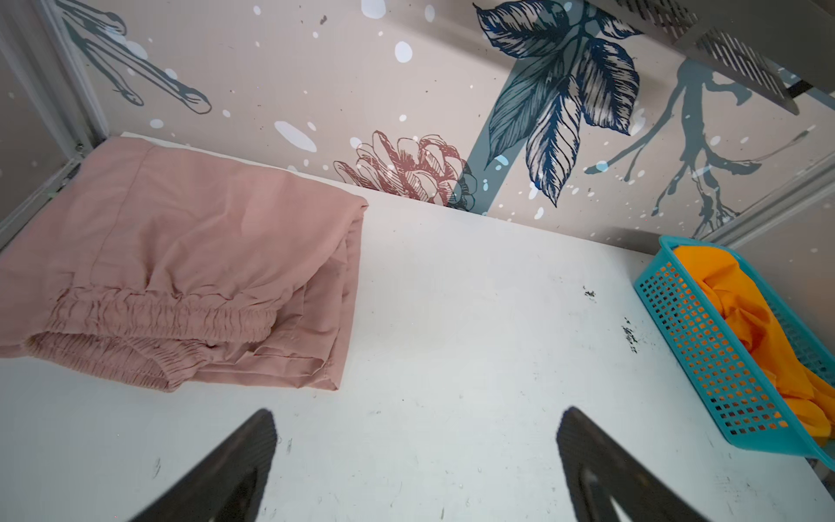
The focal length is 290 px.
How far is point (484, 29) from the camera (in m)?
0.375
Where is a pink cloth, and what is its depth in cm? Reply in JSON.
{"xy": [184, 269], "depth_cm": 29.5}
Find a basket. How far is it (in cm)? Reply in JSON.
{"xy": [755, 419], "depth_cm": 41.7}
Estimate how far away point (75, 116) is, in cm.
38.4
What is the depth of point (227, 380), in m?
0.281
